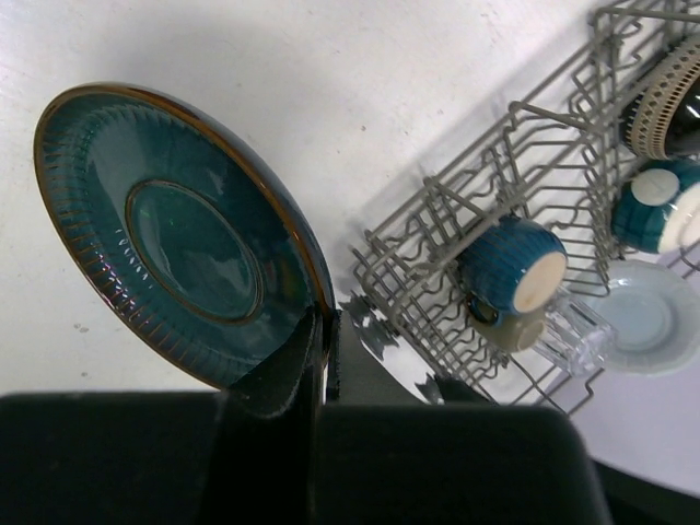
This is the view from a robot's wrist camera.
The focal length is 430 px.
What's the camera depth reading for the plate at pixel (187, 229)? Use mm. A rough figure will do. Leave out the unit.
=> 178
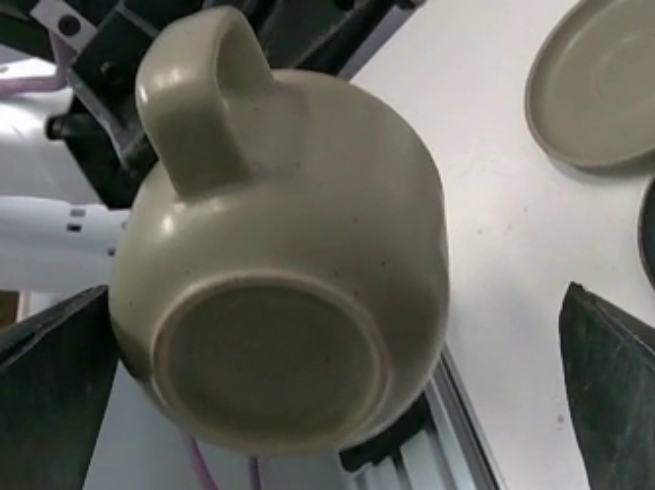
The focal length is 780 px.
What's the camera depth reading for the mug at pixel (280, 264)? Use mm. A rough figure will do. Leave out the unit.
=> 119
